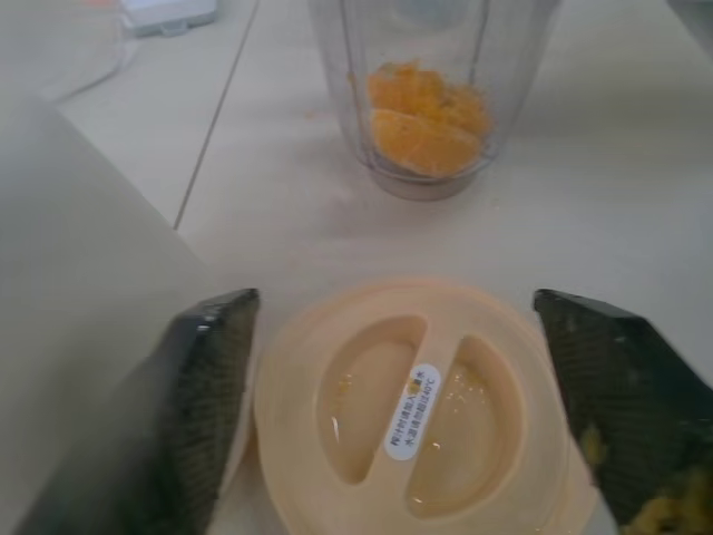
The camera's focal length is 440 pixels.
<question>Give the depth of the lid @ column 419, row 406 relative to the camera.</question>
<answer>Approximately 16.6 cm</answer>
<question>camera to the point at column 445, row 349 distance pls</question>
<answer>Approximately 18.2 cm</answer>
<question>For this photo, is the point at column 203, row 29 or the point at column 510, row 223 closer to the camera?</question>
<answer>The point at column 510, row 223</answer>
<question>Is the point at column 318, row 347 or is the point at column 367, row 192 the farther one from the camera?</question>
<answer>The point at column 367, row 192</answer>
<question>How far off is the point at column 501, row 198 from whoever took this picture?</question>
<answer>Approximately 26.5 cm</answer>
